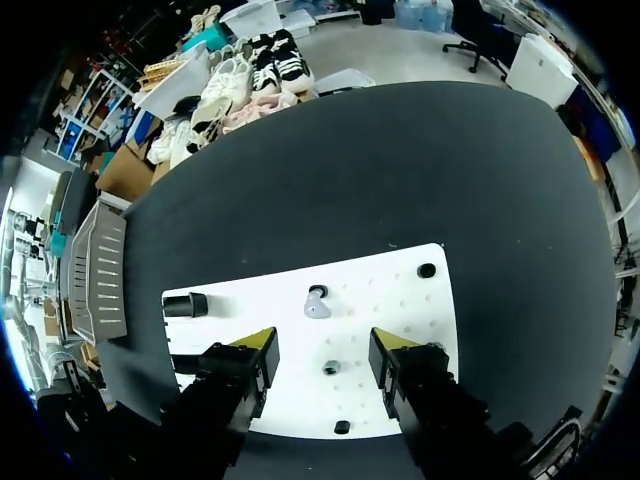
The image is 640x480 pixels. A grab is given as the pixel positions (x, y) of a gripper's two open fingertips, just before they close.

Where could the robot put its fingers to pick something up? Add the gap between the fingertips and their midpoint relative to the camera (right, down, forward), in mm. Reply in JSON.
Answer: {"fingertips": [[291, 309], [354, 289]], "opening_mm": 50, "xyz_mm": [-2, 36, 150]}

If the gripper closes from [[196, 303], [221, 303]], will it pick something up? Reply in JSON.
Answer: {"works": true}

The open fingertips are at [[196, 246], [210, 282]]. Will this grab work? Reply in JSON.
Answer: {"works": false, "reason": "misses"}

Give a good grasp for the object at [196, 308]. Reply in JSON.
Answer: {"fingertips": [[200, 283], [216, 324]]}

